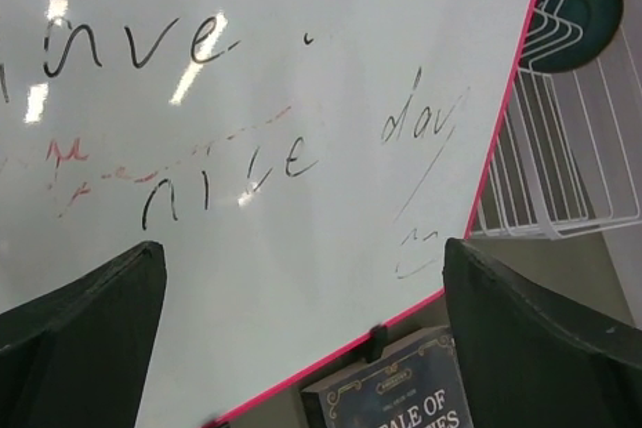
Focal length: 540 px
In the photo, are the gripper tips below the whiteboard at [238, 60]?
Yes.
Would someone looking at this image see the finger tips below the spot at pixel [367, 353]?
No.
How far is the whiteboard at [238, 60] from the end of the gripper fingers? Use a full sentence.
The gap between the jaw tips and the whiteboard is about 0.103 m.
